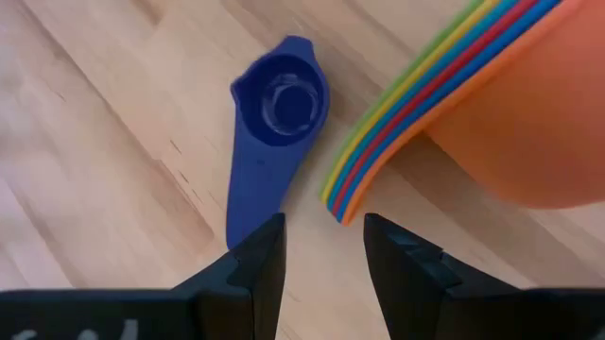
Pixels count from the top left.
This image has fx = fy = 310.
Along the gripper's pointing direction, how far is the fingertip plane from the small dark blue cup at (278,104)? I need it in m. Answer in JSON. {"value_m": 0.09}
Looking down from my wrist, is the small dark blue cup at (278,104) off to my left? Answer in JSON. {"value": true}
